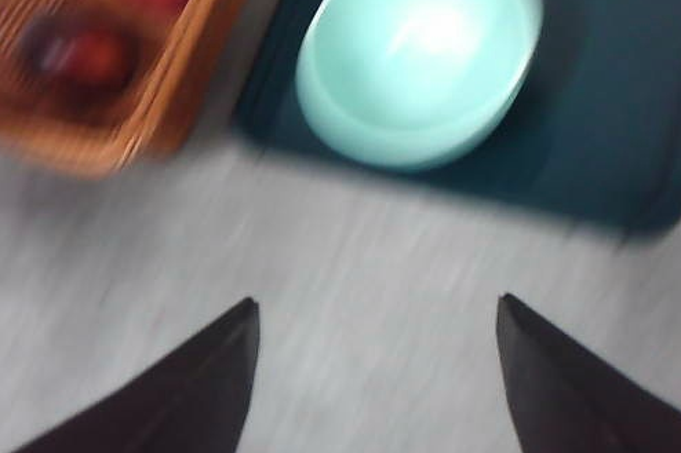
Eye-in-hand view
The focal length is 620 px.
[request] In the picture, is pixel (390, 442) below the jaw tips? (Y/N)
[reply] Y
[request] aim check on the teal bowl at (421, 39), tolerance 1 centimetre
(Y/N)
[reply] N
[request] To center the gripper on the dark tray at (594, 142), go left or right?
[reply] right
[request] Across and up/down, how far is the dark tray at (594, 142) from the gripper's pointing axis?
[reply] right 11.4 centimetres and down 3.3 centimetres
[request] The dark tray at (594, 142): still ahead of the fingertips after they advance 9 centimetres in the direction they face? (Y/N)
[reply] Y
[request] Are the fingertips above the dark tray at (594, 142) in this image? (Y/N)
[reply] N
